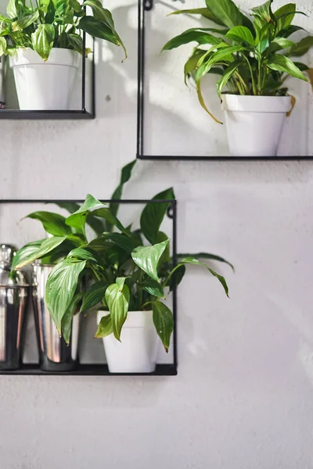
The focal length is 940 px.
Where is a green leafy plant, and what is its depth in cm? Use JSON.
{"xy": [111, 263], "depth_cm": 154.8}
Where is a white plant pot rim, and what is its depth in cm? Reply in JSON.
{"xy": [52, 59], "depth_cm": 152.9}
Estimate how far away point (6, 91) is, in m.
1.630
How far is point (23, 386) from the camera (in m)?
1.650
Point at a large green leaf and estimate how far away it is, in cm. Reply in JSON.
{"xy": [62, 288], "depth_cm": 144.5}
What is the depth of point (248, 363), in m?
1.637
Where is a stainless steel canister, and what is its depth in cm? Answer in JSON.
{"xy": [48, 330], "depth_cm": 155.4}
